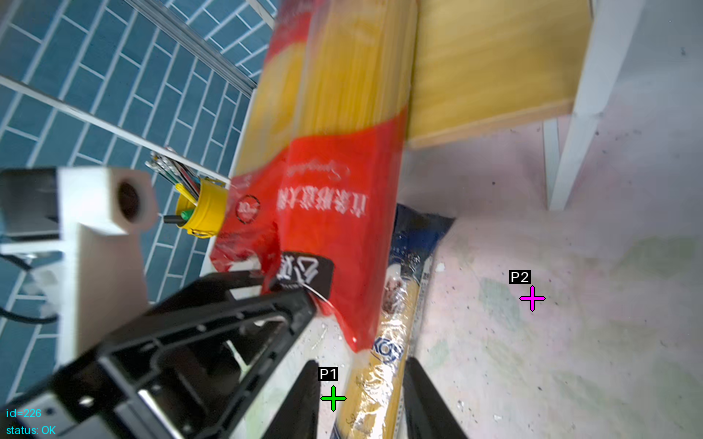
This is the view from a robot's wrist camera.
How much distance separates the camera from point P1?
~31.9cm
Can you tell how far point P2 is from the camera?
~23.3cm
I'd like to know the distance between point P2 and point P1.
~25.7cm
